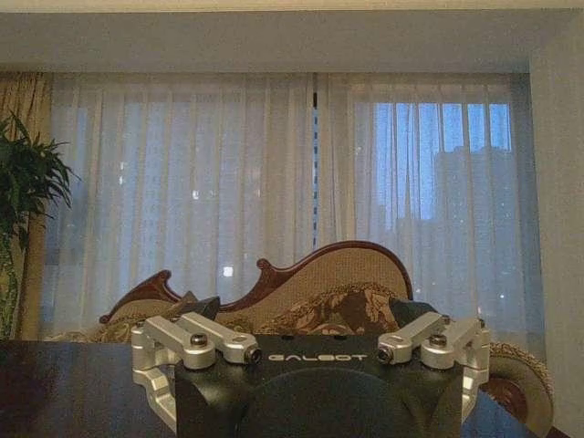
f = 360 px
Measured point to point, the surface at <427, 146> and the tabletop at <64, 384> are 2.68 m apart.
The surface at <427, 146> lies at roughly 2.68 m from the camera.
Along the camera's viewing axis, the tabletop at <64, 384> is 0.51 m out.
